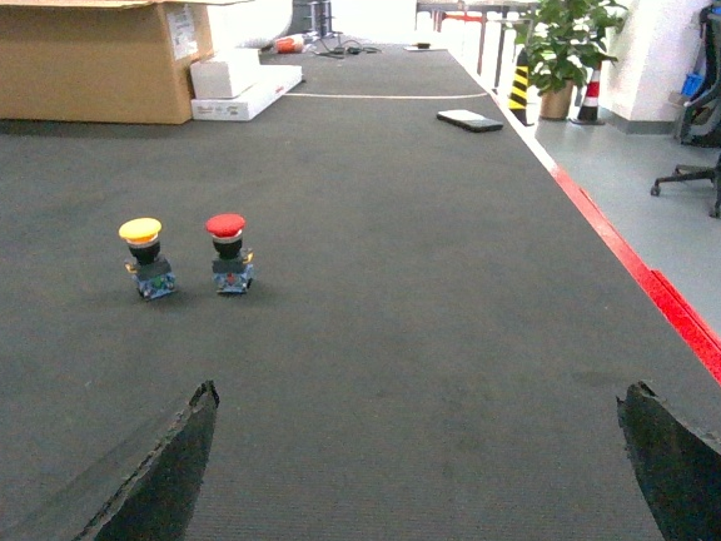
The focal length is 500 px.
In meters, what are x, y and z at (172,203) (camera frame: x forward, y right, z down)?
(0.769, -0.284, -0.101)

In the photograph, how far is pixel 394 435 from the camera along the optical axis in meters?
0.37

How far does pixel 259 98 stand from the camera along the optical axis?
4.183 feet

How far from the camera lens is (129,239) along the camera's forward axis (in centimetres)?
48.7

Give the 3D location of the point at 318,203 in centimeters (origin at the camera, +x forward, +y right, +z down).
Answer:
(77.1, -6.4, -10.2)

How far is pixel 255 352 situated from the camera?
455mm

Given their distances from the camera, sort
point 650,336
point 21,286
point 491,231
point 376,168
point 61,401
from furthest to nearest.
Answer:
1. point 376,168
2. point 491,231
3. point 21,286
4. point 650,336
5. point 61,401

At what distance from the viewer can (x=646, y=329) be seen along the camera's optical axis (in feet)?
1.60

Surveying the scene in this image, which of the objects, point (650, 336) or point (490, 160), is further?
point (490, 160)

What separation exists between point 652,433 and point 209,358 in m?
0.41

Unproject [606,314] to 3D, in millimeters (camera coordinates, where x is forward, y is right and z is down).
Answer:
(511, 253, 46)

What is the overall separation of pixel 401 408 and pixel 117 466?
33.8cm

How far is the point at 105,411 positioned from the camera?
394 mm

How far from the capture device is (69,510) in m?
0.07

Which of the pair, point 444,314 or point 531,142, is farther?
point 531,142

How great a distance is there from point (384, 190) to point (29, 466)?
599mm

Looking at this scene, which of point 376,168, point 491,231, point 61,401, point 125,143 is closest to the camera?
point 61,401

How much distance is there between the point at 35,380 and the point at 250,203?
1.344 ft

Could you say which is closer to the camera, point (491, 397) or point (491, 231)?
point (491, 397)

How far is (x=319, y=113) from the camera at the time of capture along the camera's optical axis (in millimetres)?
1277

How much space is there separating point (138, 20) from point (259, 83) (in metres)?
0.36

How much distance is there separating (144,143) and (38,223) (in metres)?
0.39

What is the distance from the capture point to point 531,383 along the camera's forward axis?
42.0cm
